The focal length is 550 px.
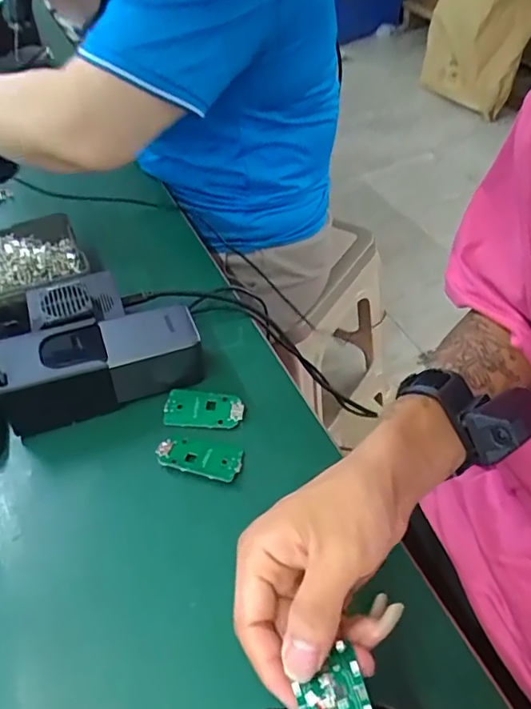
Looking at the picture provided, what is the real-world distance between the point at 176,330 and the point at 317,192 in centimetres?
39.7

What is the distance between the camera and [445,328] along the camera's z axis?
1.693 meters

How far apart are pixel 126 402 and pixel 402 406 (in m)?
0.226

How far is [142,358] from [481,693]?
1.026ft

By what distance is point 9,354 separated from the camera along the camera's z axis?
417 millimetres

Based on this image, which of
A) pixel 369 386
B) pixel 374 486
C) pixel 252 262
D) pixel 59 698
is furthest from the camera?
pixel 369 386

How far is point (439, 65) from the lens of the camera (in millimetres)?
2226

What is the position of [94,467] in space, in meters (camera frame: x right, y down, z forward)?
(-0.132, 0.088, 0.425)

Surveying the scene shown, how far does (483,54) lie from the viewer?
7.033 ft

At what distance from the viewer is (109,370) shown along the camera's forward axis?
0.423 meters

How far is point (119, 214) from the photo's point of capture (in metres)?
0.667

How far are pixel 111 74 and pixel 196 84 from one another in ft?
0.274

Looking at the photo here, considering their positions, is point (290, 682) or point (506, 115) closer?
point (290, 682)

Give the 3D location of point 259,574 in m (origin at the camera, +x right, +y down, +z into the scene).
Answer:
(-0.003, 0.110, 0.276)

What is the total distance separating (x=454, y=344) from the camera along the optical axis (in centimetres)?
41.7

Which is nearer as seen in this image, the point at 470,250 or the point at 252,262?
the point at 470,250

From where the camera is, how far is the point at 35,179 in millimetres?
608

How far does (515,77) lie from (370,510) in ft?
7.857

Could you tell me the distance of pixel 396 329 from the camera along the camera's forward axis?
1.415 meters

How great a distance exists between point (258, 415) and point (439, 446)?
0.151 m

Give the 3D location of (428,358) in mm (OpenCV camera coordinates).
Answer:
(419, 11, 1410)

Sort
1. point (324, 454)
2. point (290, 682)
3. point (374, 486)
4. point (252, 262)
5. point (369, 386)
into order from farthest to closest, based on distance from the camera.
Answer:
point (369, 386)
point (252, 262)
point (324, 454)
point (374, 486)
point (290, 682)

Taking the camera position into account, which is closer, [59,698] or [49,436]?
[59,698]
